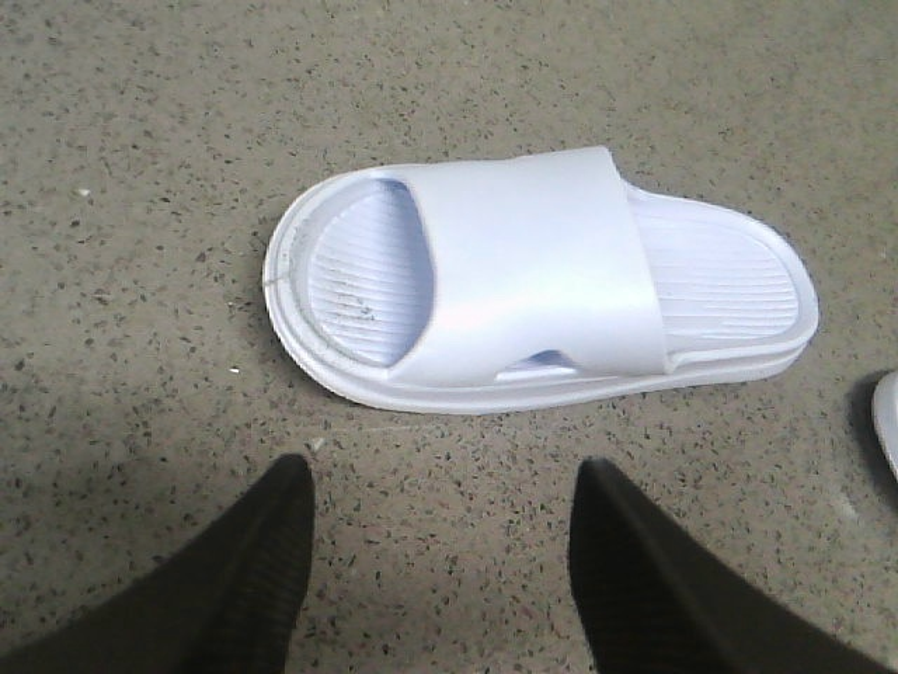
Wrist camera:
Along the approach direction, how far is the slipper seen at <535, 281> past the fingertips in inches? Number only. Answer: 4.7
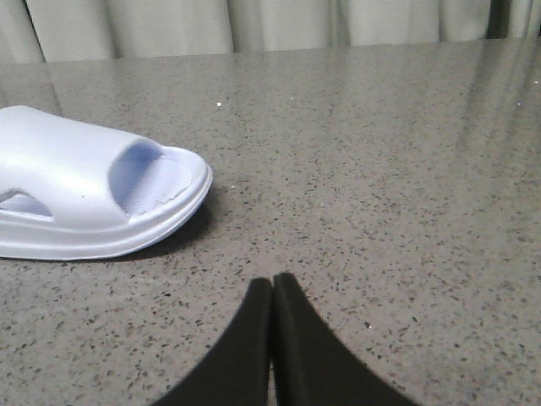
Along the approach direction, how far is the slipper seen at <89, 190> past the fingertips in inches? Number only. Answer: 3.8
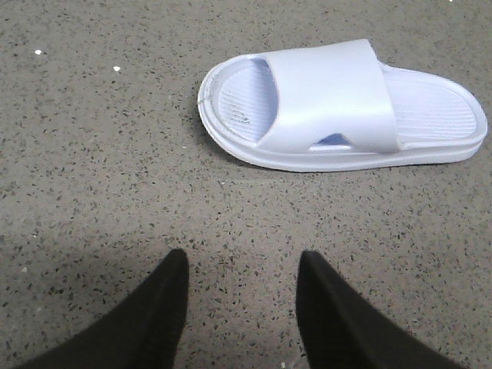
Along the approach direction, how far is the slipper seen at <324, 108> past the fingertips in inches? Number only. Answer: 5.9
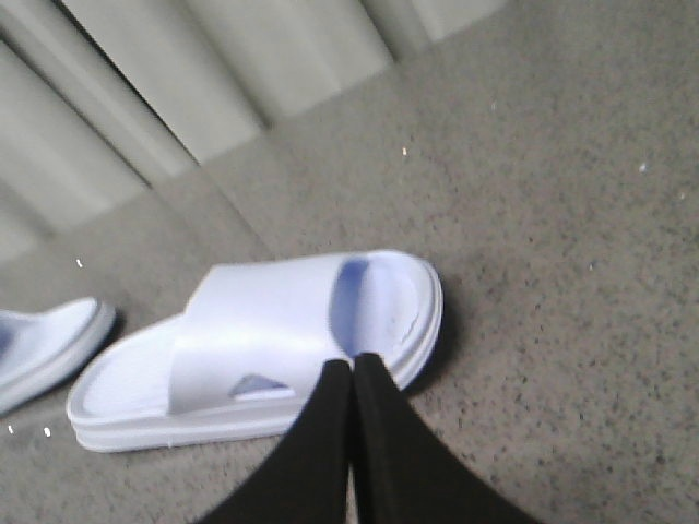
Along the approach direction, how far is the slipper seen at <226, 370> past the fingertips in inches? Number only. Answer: 4.5
